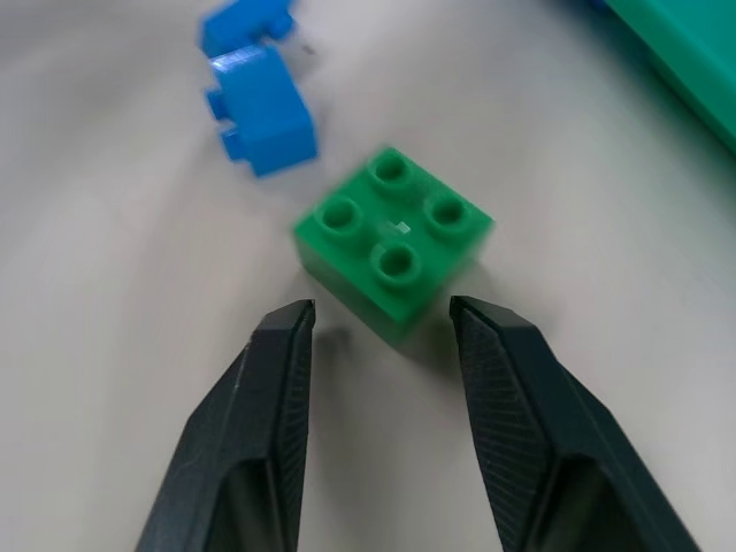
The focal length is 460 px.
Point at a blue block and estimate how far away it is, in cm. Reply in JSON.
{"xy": [269, 132], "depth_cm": 11.3}
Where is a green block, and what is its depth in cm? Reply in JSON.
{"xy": [389, 236], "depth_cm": 9.3}
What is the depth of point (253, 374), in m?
0.069
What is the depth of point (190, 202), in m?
0.120
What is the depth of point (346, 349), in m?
0.104
